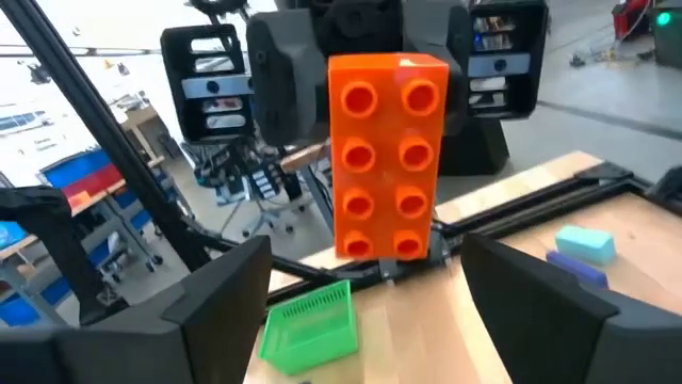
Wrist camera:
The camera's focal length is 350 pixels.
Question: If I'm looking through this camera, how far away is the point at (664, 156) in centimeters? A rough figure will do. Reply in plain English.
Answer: The point at (664, 156) sits about 188 cm away.

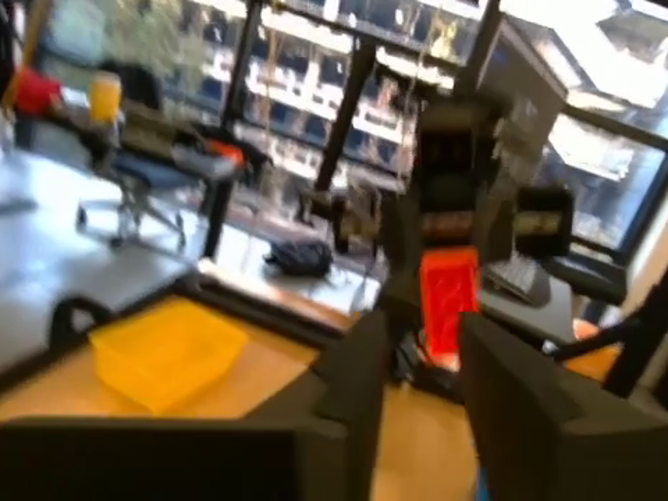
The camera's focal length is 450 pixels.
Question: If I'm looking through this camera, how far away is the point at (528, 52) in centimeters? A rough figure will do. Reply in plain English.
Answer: The point at (528, 52) sits about 100 cm away.

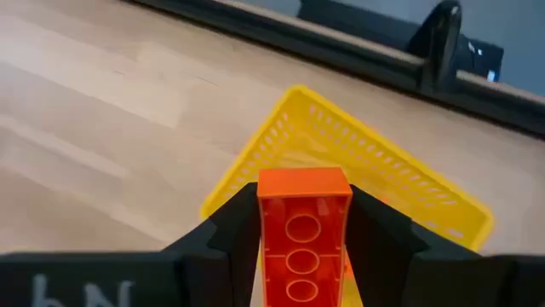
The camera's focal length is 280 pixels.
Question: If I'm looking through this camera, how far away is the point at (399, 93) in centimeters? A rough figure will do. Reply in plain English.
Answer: The point at (399, 93) sits about 23 cm away.

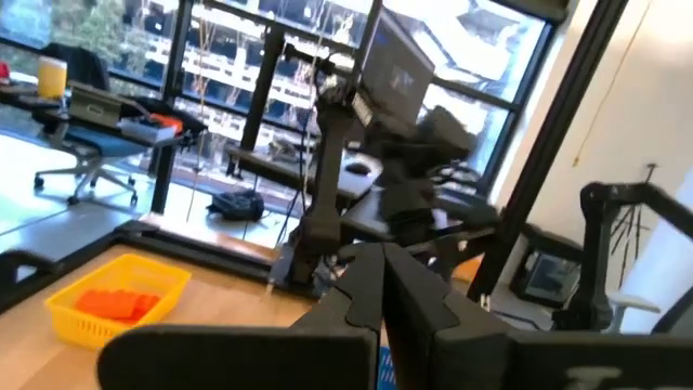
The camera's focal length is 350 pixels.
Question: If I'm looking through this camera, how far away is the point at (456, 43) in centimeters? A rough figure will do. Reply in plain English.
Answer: The point at (456, 43) sits about 329 cm away.

